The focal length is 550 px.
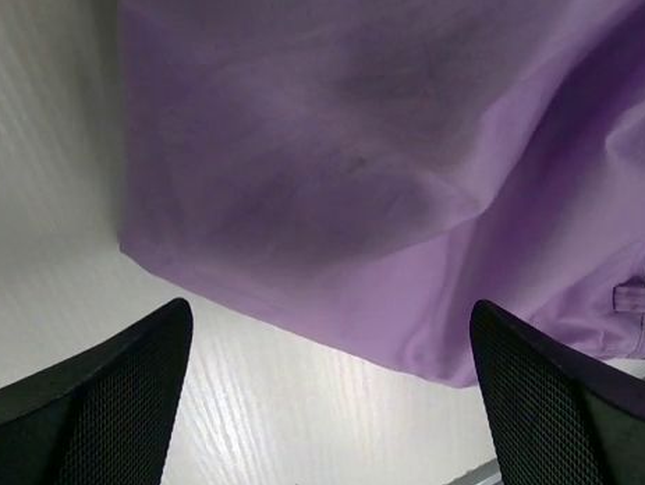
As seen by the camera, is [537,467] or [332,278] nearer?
[537,467]

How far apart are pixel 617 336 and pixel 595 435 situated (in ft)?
0.696

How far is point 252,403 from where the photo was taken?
21.9 cm

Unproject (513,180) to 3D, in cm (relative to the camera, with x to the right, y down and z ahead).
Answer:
(5.7, -1.8, 16.0)

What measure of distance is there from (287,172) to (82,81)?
2.27 inches

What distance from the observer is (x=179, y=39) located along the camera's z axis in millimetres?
117

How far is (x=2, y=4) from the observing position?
0.420 ft

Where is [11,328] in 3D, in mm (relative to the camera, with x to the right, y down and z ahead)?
(-92, 25, 164)

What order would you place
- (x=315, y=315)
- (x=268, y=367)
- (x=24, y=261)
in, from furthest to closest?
(x=268, y=367) → (x=315, y=315) → (x=24, y=261)

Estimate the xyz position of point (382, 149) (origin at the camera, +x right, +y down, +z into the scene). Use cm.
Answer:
(1.4, -2.2, 12.8)

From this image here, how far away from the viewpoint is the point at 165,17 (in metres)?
0.114

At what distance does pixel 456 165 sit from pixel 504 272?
6.9cm

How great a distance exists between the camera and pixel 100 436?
0.091 meters

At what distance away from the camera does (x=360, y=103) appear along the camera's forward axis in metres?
0.109

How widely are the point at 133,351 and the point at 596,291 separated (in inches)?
8.62

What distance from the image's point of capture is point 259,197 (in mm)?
147

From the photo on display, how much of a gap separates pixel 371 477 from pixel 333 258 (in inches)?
6.65

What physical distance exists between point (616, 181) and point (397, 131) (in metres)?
0.062

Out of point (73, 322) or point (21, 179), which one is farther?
point (73, 322)

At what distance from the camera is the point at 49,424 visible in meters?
0.076

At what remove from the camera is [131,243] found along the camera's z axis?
0.535 feet

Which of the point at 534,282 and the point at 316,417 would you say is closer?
the point at 534,282

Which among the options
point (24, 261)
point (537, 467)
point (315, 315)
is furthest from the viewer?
point (315, 315)
